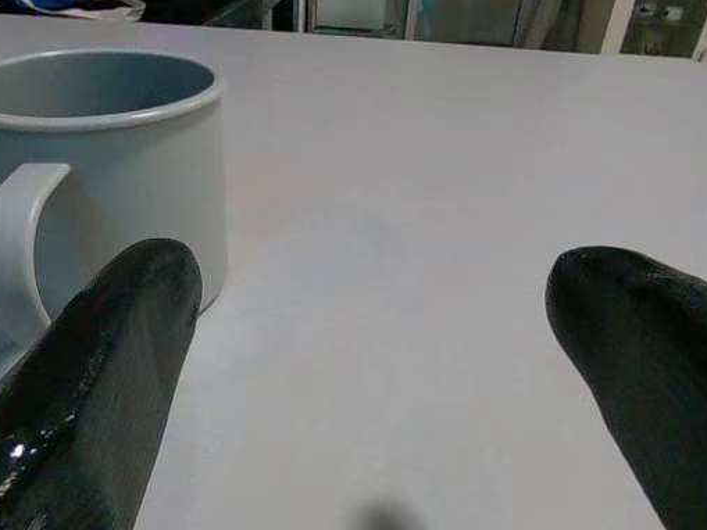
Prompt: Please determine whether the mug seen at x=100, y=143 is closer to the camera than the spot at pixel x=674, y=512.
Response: nope

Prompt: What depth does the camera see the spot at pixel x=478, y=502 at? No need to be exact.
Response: approx. 15 cm

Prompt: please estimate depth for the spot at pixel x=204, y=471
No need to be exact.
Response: approx. 15 cm

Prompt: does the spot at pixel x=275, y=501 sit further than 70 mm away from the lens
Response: yep

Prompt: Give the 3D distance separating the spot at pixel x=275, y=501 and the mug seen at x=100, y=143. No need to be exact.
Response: approx. 10 cm

